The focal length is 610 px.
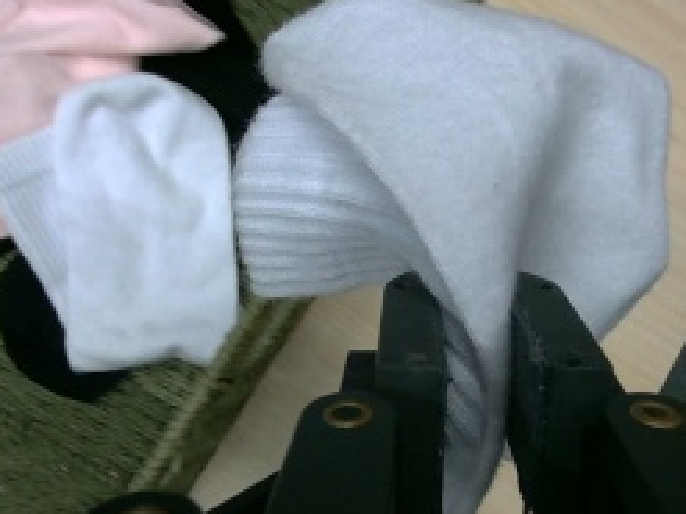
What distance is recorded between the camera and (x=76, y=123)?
0.298 m

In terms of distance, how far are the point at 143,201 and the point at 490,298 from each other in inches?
9.69

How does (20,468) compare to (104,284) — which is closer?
(20,468)

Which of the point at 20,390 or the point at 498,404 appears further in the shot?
the point at 20,390

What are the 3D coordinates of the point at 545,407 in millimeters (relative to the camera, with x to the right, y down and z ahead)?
(26, 19, 75)

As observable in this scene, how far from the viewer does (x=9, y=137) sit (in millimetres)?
299

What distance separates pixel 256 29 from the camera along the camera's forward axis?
0.332m

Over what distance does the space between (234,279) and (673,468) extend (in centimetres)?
26.0

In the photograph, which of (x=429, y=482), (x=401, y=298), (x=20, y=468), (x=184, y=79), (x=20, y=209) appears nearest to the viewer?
(x=429, y=482)

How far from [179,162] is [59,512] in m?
0.163

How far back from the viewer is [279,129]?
115mm

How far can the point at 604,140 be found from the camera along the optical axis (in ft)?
0.404

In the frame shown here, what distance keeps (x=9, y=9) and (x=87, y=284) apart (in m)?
0.143

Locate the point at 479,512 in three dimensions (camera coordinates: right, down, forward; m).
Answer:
(0.070, 0.132, 0.300)

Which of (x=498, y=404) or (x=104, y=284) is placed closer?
(x=498, y=404)

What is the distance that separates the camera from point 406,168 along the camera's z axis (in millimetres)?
94

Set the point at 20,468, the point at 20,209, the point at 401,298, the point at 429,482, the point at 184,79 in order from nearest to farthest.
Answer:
the point at 429,482 < the point at 401,298 < the point at 20,468 < the point at 20,209 < the point at 184,79

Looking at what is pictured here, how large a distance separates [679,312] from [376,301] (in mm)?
167

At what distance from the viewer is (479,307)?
9.1 centimetres

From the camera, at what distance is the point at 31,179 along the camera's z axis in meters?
0.300

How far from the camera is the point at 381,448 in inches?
2.54

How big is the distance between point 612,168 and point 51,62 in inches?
10.71

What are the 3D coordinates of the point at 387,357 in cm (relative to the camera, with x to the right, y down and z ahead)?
(0.6, 1.3, 7.9)
